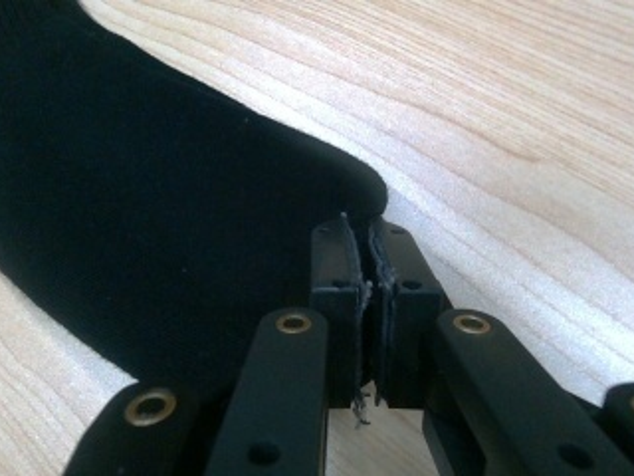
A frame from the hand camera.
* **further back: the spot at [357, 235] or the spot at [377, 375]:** The spot at [357, 235].
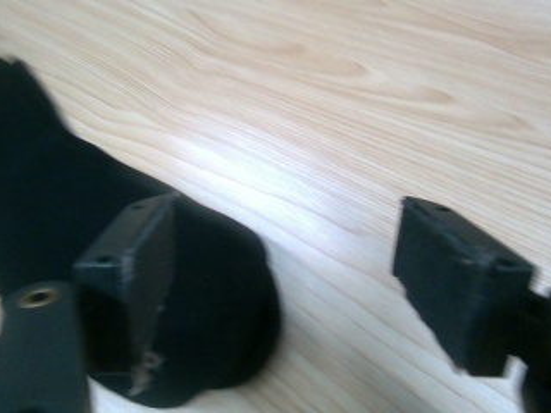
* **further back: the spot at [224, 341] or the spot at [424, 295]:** The spot at [224, 341].
